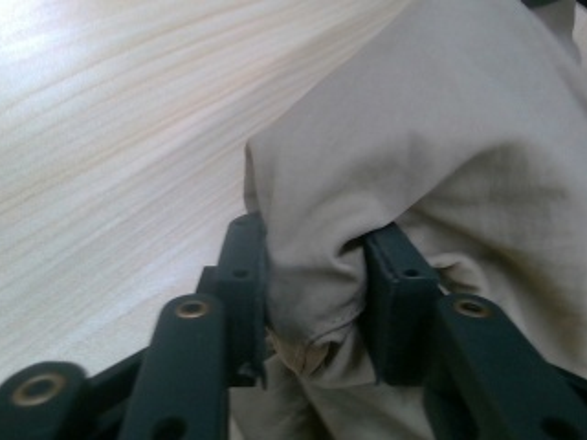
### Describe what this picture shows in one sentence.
A dark two-fingered robot gripper is pinching a bunched-up piece of greyish-beige fabric above a pale wood-grain surface.

### how far away is the cloth at (450, 138) from the camera in this shot
9.7 centimeters.

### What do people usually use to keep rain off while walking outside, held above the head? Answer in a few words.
An umbrella

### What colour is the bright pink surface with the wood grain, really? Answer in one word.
Beige

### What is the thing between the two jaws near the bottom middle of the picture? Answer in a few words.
A piece of fabric

### What's farther from the viewpoint: the surface at (182, 417) or the surface at (454, 59)?
The surface at (454, 59).

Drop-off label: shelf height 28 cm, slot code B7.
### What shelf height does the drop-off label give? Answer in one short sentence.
The label gives a shelf height of 28 cm.

